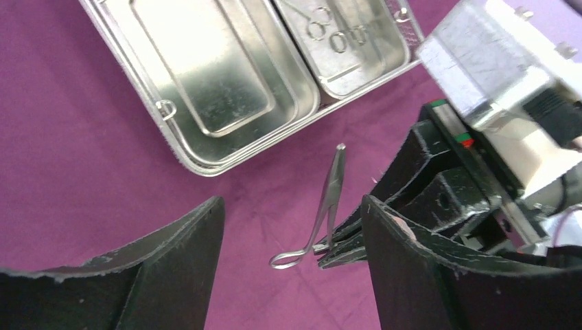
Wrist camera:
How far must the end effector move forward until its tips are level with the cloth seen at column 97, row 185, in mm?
85 mm more.
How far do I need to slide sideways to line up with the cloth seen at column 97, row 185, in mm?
188 mm to the left, approximately.
